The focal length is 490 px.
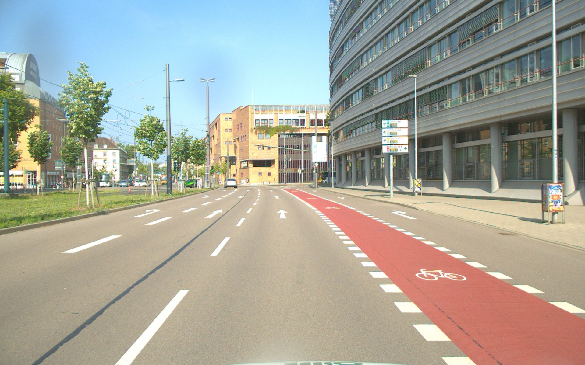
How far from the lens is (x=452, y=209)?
22.4 meters

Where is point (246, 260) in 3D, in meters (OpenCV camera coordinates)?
(-0.94, 1.42, 9.05)

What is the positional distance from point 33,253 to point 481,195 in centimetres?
2603

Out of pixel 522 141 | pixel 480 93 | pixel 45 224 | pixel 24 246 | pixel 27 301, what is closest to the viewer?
pixel 27 301

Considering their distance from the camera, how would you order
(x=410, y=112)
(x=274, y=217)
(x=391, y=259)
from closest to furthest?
(x=391, y=259) → (x=274, y=217) → (x=410, y=112)

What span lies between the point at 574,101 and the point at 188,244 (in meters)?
18.9

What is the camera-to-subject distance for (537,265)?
8.81 m

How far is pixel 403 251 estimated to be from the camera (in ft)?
33.8

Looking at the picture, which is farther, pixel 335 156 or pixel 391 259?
pixel 335 156

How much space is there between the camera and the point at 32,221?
47.8 feet

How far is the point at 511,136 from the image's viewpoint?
92.1 feet

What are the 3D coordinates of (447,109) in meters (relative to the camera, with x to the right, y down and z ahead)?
(10.10, -4.46, 33.08)

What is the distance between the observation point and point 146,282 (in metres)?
7.18

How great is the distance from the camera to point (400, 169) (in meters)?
48.4

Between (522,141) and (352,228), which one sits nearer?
(352,228)

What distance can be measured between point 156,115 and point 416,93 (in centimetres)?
1946

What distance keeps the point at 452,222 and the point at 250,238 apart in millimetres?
8107

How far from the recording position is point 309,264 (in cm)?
866

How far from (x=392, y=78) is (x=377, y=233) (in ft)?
106

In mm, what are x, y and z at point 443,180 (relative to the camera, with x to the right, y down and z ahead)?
(10357, 42, 34755)

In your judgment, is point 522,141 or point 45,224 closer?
point 45,224

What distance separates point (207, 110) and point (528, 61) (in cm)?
4801

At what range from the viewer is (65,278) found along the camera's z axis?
7291 millimetres
